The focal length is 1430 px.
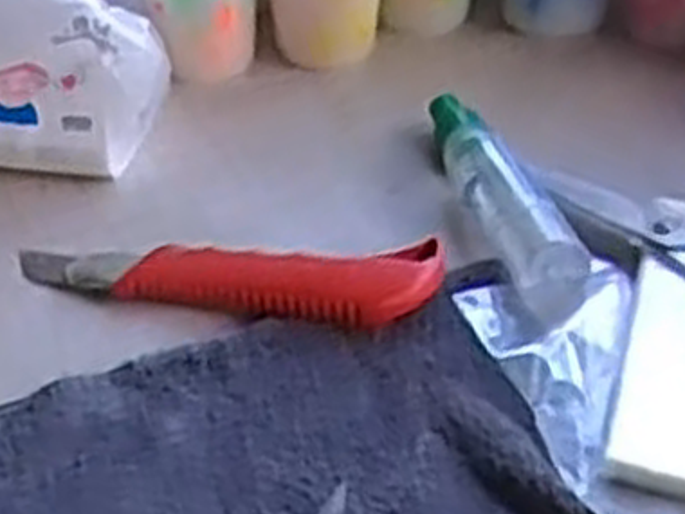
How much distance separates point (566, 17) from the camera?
71.3 centimetres

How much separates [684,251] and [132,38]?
24.6 cm

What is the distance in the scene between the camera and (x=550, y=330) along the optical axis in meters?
0.542

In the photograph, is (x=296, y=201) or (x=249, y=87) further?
(x=249, y=87)

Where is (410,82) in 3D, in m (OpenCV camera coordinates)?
(0.033, -0.085, 0.698)

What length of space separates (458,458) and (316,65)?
10.81 inches

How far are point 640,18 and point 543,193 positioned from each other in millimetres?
167

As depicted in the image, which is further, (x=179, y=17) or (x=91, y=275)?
(x=179, y=17)

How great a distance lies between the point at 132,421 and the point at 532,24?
32.2cm

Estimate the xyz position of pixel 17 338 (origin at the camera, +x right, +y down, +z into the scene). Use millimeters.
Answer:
(-126, 32, 547)

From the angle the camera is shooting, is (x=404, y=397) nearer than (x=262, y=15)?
Yes

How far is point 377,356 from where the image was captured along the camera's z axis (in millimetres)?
529

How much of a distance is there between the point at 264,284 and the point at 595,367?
127mm

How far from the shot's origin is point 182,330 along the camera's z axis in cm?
54.2

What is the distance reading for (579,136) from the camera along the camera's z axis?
0.681 metres

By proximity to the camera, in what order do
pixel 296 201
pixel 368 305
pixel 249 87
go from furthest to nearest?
pixel 249 87 → pixel 296 201 → pixel 368 305

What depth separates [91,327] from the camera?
0.549m

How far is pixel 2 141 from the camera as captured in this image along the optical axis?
0.629m

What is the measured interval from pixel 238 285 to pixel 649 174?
0.697 ft

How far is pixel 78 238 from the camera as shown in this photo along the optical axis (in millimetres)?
593

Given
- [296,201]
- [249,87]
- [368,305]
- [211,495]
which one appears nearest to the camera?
[211,495]

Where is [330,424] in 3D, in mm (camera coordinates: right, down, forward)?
(-4, 58, 499)

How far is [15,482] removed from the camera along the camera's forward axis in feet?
1.585
